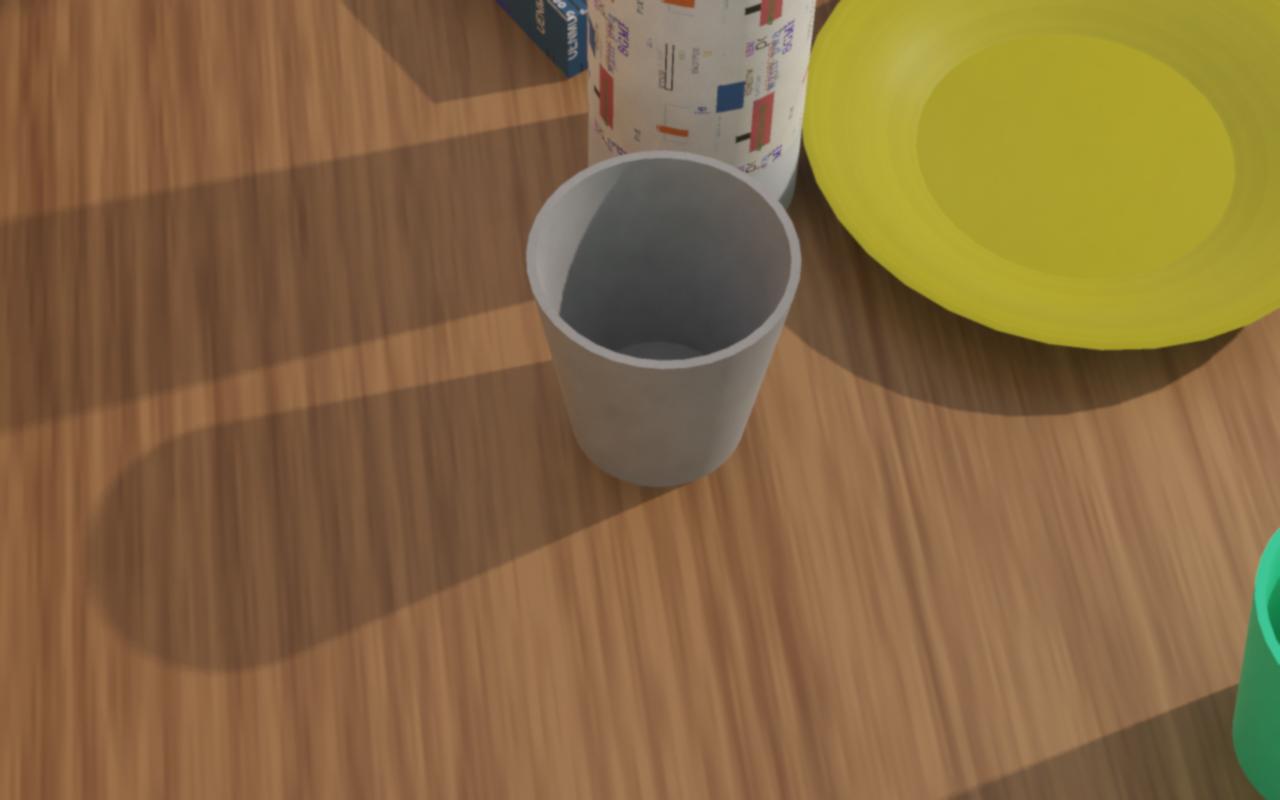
- I'd like the distance from the camera to the cup at column 661, row 297.
[A] 285.3 cm [B] 80.8 cm [C] 151.8 cm
- B
- Find the distance between the plate at column 1059, row 159 and the camera.
[A] 87.3 cm [B] 50.9 cm [C] 149.8 cm
- A
- The spot at column 749, row 15: less than 100 cm from camera?
[A] Yes [B] No
- A
- What's the depth of the spot at column 579, row 308 in this frame?
[A] 79.1 cm [B] 30.4 cm [C] 49.1 cm
- A
